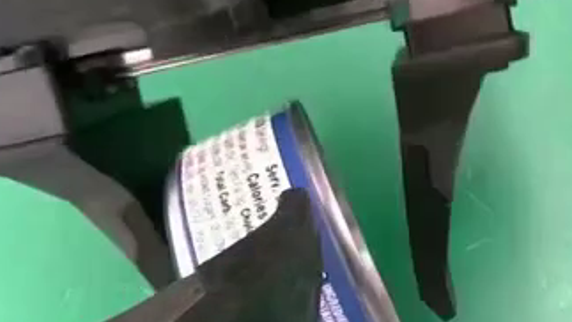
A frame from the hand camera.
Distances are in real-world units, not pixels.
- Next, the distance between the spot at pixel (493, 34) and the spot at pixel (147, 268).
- Looks like 10.6cm.
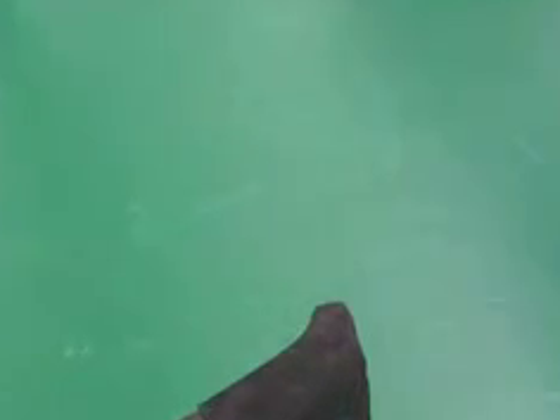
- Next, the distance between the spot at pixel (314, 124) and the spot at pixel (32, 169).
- Looks like 10.1cm.
